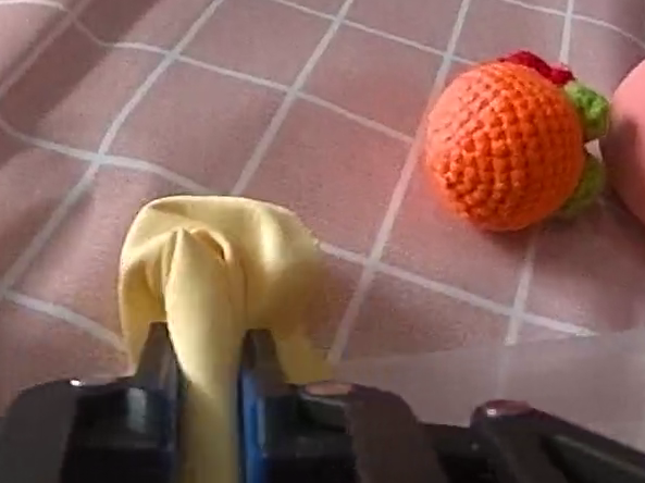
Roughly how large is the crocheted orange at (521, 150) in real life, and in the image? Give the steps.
Actual span ≈ 4.3 cm
Opposite edges: (495, 59), (542, 223)
Apparent span = √((542 − 495)² + (223 − 59)²) = 171 px
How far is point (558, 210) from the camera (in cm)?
20.2
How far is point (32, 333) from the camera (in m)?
0.176
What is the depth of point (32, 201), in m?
0.205
